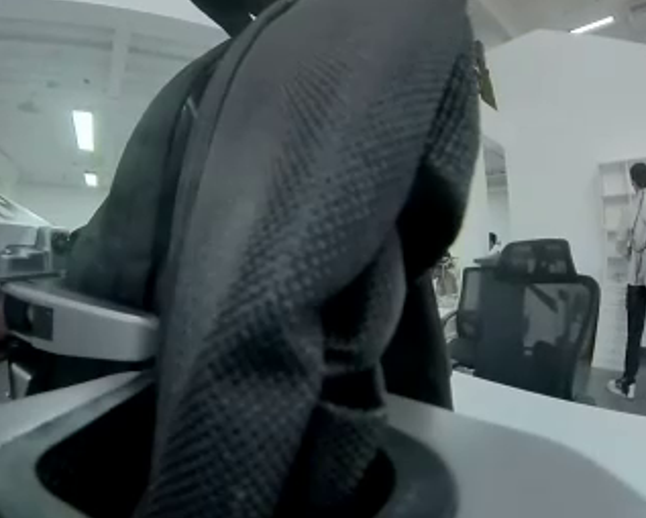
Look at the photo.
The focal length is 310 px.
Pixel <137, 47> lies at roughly 155.2 cm from the camera.
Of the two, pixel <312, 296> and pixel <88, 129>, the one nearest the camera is pixel <312, 296>.
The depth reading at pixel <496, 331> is 139.7 cm.
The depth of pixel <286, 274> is 8.2 cm.
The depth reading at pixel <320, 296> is 8.4 cm.
